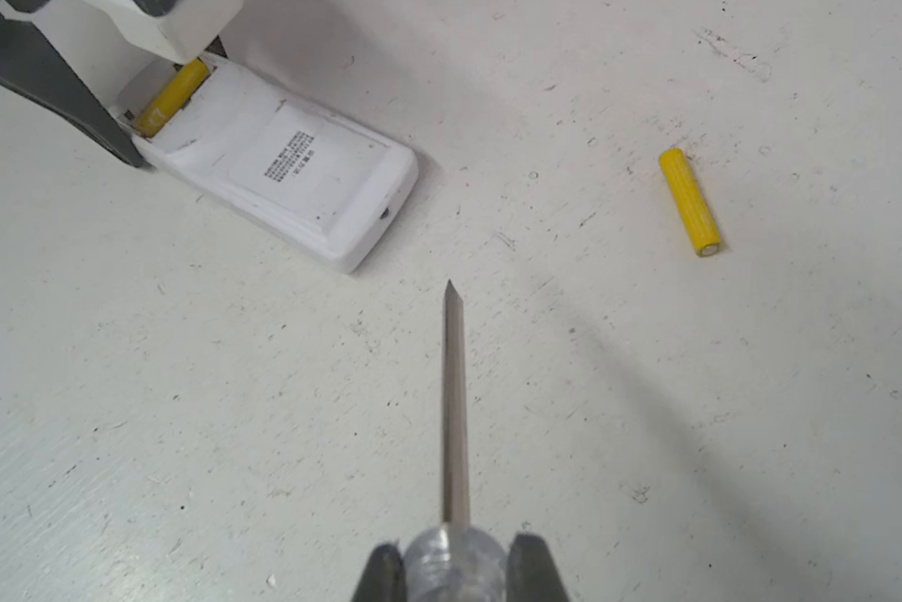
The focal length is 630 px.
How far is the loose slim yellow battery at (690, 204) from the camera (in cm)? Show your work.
Real span ≈ 4.4 cm
Opposite edges: (667, 149), (712, 253)
Span in the image = √((712 - 667)² + (253 - 149)²) = 113 px
Depth = focal length × real span / span in the image = 630 × 4.4 / 113 = 24.5 cm
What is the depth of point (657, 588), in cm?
18.9
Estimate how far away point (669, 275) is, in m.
0.240
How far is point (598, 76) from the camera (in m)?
0.296
